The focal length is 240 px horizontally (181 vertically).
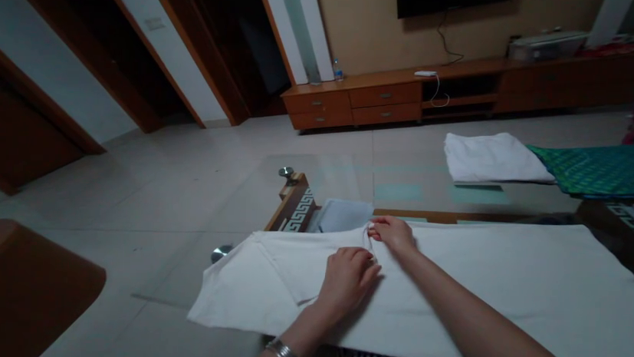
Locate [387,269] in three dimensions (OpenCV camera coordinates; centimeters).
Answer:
(13.0, 21.4, 46.9)

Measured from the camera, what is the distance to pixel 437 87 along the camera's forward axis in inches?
58.02

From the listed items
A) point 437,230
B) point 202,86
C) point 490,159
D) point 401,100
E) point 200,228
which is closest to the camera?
point 437,230

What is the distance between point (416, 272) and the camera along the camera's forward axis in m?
0.38

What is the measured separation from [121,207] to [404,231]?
206.7 centimetres

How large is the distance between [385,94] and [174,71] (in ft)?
7.18

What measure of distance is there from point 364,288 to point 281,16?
2194mm

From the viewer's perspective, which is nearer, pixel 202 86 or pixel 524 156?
pixel 524 156

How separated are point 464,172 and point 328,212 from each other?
0.61 metres

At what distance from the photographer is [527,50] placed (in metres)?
1.32

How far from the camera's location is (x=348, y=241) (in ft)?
1.69

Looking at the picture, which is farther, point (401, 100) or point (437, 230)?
point (401, 100)

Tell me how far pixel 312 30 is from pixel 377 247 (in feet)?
6.53

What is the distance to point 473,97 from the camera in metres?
1.53

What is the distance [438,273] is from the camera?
1.170 ft

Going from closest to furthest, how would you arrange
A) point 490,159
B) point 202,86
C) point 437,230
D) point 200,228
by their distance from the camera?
point 437,230 < point 490,159 < point 200,228 < point 202,86

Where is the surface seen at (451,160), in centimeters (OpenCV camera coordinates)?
(36.9, -6.5, 63.5)

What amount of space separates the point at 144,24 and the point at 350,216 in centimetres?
270.3

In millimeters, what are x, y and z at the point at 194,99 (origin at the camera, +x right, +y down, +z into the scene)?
(-1358, -1167, 2584)

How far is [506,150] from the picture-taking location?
0.59 meters

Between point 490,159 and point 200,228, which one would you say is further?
point 200,228

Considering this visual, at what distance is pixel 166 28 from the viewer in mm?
1877

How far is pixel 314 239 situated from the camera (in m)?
0.54
